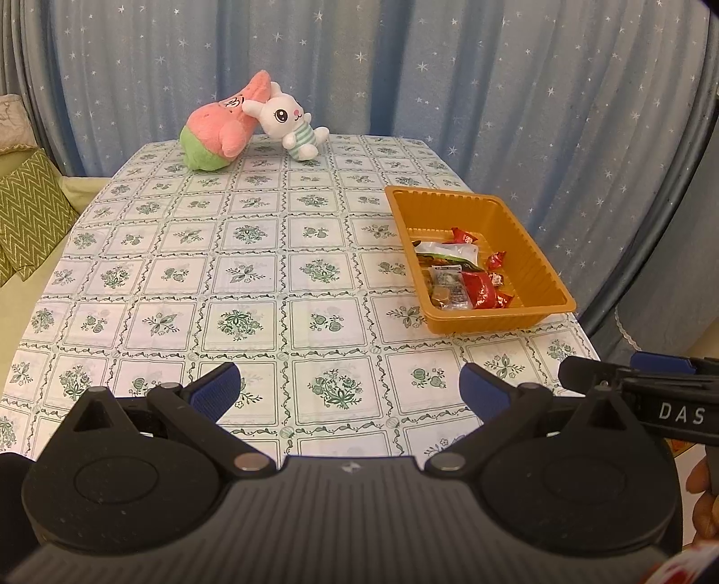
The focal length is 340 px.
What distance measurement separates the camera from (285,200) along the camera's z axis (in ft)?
1.857

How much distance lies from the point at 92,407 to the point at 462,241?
1.646ft

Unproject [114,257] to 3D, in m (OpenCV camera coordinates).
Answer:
(-0.363, -0.042, 0.425)

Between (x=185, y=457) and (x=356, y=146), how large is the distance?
2.725 ft

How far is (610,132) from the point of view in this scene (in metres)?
0.807

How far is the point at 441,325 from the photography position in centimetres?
37.0

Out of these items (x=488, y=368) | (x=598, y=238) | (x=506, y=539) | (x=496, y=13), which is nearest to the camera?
(x=506, y=539)

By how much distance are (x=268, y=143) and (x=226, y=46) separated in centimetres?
42.4

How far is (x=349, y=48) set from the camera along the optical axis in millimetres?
702

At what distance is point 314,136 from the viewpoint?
0.684 meters

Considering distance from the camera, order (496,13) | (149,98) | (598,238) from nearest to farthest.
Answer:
(496,13) < (149,98) < (598,238)

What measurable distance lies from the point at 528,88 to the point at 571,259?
738 millimetres

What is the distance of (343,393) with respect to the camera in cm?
32.4

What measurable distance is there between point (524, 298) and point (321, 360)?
30.2cm

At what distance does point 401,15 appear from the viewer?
69.2 centimetres

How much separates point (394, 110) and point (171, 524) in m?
1.022

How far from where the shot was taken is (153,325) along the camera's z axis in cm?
35.0

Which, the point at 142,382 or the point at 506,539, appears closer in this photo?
the point at 506,539

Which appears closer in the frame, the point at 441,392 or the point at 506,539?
the point at 506,539

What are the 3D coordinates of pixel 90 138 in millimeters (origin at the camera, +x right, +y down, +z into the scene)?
(-1048, -589, 953)

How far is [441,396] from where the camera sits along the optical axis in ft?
1.084

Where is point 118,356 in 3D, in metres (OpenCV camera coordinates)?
(-0.265, 0.083, 0.312)

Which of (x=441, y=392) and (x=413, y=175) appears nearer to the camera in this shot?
(x=441, y=392)
